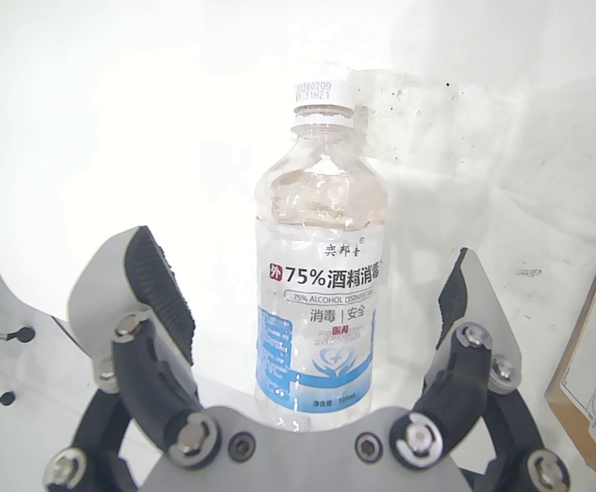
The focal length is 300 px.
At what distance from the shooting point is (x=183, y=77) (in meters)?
0.19

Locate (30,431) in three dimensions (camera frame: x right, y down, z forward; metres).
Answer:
(-1.307, 0.905, 1.408)

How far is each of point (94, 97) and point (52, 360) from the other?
1462mm

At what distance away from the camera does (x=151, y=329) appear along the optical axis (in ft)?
0.30

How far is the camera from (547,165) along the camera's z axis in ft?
0.48

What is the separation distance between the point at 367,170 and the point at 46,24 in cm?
26.5

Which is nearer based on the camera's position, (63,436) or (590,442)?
(590,442)

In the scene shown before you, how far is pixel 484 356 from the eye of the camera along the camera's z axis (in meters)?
0.08

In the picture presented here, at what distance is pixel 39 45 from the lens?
213mm

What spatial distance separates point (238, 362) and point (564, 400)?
21.0 centimetres

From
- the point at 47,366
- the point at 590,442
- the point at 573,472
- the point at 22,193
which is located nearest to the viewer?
the point at 590,442

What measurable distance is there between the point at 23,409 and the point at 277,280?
195.6cm

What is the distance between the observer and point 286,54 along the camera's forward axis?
16.8 cm

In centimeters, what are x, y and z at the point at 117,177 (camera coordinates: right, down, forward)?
(-13.4, -5.1, 22.0)

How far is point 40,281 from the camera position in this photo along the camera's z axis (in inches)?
10.66

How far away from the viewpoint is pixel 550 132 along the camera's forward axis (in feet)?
0.47

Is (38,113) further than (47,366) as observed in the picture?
No

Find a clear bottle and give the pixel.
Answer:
(320, 279)
